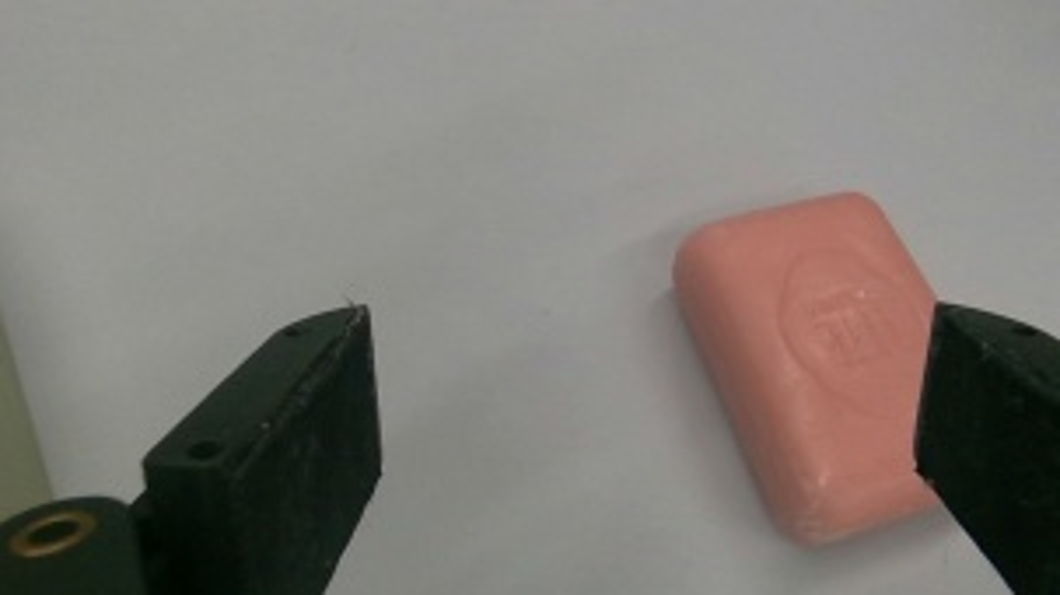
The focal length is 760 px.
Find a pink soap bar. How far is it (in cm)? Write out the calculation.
Location: (802, 292)
Edge pixels: (767, 211), (901, 515)
Size in pixels = sqrt((901 - 767)^2 + (515 - 211)^2) = 332 px
Physical size: about 7.5 cm
Distance from the camera = focal length * physical size / size in pixels = 760 * 7.5 / 332 = 17.2 cm
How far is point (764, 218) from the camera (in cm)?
18.5
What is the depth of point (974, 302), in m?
0.208
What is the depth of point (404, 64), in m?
0.237
